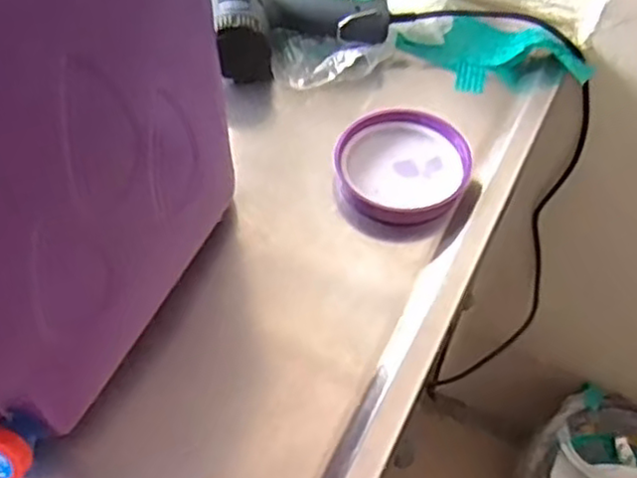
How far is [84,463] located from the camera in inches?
19.93

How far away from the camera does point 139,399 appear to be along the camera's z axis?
54.2 cm

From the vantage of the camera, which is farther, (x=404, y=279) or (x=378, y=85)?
(x=378, y=85)

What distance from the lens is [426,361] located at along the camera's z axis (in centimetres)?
53.3

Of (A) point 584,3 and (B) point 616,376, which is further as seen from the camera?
(B) point 616,376

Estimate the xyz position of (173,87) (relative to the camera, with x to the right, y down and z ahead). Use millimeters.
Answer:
(-90, -93, 431)

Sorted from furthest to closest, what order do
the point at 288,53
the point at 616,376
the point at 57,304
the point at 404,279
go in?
the point at 616,376 > the point at 288,53 > the point at 404,279 > the point at 57,304

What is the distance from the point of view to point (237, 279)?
592 millimetres

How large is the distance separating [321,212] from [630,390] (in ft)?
2.540

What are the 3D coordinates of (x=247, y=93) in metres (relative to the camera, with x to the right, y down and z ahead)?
(-0.072, -0.147, 0.713)

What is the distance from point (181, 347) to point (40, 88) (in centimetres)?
29.3

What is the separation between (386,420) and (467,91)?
1.169 feet

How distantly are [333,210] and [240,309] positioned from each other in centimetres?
12.3

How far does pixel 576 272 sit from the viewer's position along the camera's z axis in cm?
99.8

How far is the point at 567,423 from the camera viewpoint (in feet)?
3.897

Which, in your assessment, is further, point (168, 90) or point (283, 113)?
point (283, 113)

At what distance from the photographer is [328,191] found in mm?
642

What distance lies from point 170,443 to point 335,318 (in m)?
0.163

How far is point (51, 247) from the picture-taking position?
370 millimetres

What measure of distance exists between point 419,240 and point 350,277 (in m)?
0.071

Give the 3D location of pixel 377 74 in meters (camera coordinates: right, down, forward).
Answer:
(0.060, -0.171, 0.743)

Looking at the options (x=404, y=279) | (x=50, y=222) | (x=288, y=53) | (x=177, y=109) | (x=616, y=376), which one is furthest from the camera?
(x=616, y=376)

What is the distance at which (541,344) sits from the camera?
1.175m
